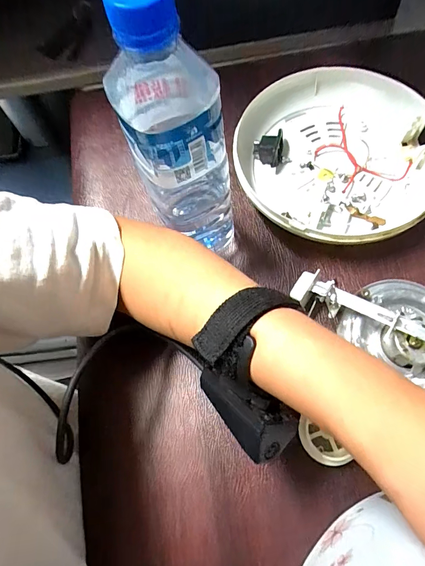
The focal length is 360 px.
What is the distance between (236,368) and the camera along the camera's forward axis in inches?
7.54

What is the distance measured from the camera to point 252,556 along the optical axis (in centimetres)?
25.2

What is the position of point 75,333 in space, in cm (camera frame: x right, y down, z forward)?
(-9.7, 3.6, 25.9)

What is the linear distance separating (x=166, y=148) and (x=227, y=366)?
133 mm

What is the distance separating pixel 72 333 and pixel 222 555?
0.20 metres

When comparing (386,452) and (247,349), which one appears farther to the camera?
(247,349)

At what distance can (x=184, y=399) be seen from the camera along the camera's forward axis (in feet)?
1.01

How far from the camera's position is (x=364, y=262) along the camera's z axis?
33.8 cm

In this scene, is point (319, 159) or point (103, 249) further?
point (319, 159)

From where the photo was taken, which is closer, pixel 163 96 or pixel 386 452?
pixel 386 452

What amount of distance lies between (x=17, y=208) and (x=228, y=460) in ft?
0.79

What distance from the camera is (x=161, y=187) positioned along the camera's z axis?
0.26 m

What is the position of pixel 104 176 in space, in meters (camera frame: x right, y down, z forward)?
(-0.118, -0.115, 0.400)

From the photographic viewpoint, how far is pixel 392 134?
0.38 metres

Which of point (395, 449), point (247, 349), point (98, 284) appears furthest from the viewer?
point (98, 284)

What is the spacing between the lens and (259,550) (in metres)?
0.25

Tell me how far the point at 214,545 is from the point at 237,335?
0.18 metres

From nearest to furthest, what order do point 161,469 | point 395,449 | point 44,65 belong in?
1. point 395,449
2. point 161,469
3. point 44,65

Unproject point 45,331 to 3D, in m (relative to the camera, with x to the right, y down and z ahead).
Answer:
(-0.110, 0.032, 0.241)

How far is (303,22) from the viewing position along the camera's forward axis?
1.845ft

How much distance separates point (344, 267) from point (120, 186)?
0.25 metres

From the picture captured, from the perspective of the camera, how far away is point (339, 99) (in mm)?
403

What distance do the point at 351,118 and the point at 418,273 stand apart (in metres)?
0.19
